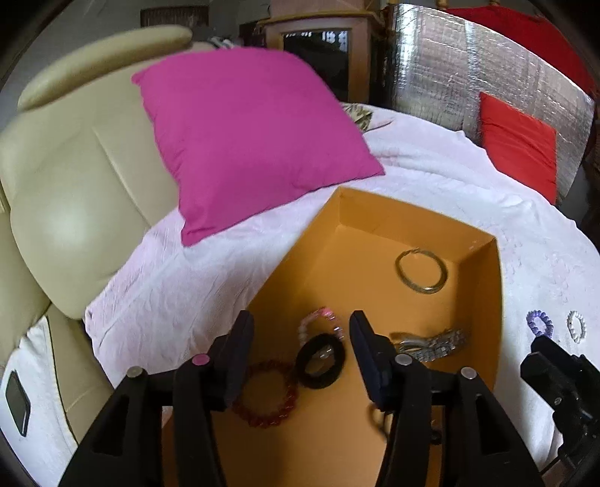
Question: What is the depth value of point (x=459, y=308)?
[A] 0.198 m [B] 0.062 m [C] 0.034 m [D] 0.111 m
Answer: A

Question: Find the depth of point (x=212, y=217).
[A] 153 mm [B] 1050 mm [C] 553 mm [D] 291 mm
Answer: D

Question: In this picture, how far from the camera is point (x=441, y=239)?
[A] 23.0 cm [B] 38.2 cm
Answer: A

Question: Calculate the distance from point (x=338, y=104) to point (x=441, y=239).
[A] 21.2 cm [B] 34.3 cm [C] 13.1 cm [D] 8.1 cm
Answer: B

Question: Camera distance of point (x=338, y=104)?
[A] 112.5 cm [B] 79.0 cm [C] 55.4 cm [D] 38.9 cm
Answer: D

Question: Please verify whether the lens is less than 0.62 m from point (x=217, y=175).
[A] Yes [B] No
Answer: A

